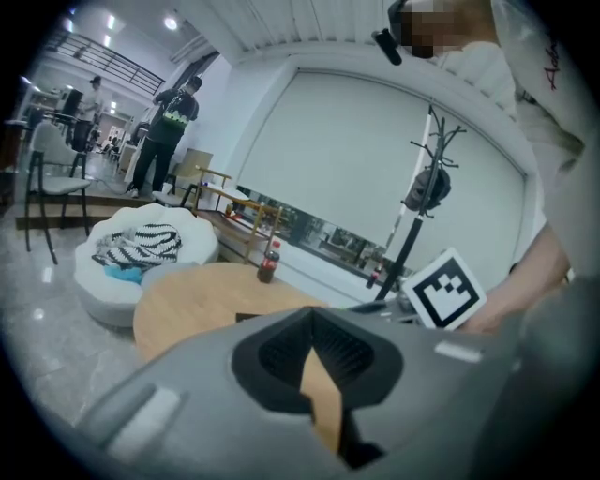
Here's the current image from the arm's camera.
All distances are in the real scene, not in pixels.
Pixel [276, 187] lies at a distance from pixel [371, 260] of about 51.2 in.
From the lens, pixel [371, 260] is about 58.7 in away.
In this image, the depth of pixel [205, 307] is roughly 11.3 in.
